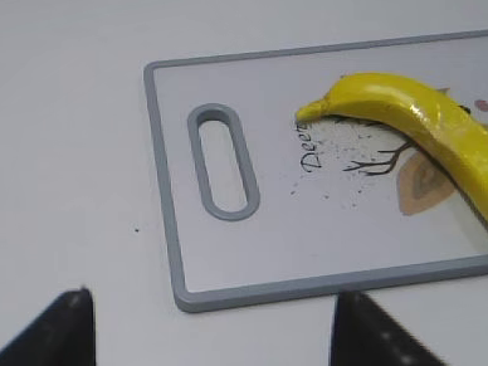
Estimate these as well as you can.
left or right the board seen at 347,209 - Right.
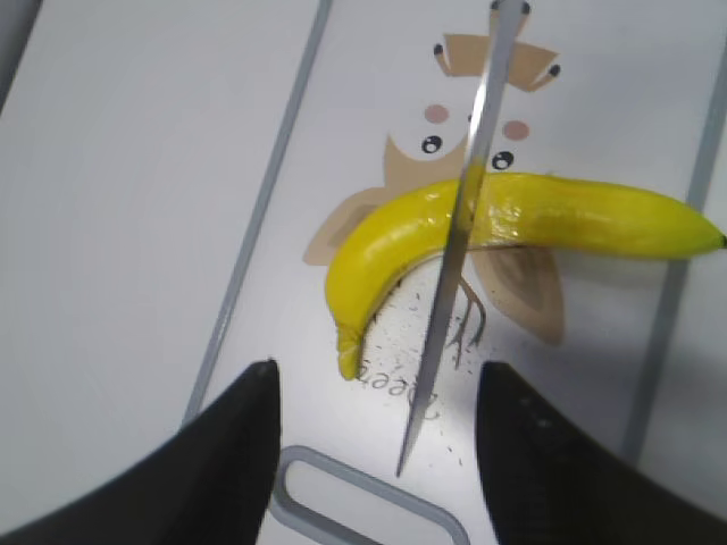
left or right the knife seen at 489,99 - Right.
